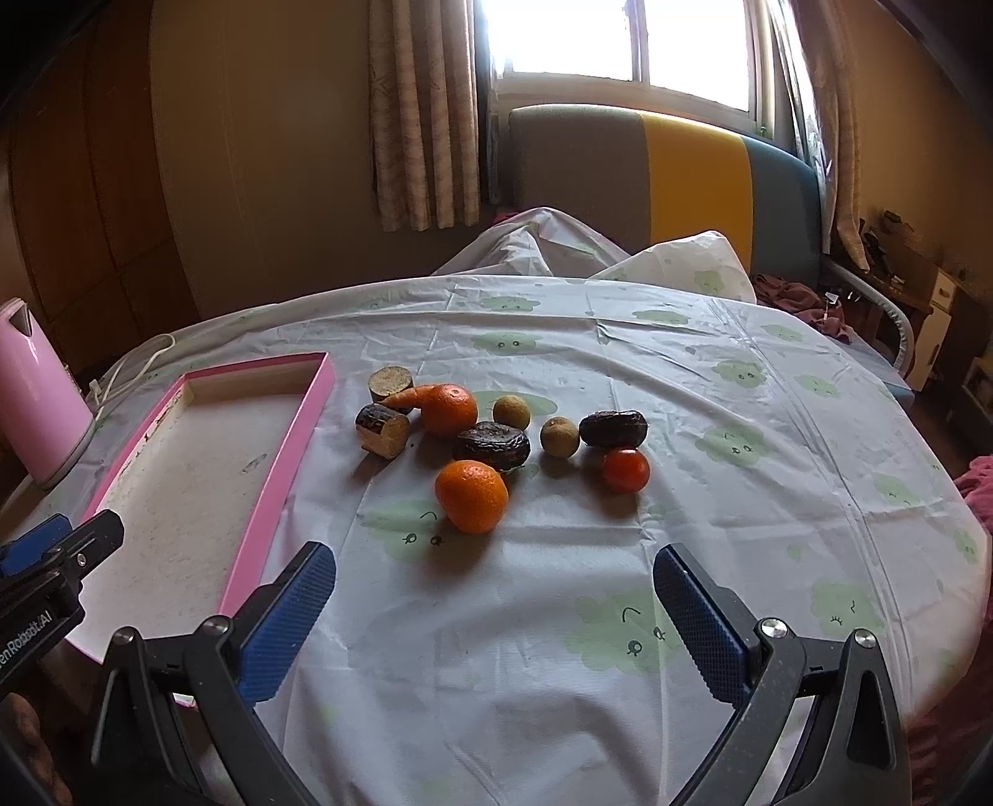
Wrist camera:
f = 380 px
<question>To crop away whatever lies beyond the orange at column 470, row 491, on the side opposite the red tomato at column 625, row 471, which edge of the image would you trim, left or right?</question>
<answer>left</answer>
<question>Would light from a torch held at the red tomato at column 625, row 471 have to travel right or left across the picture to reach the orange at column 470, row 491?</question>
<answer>left</answer>
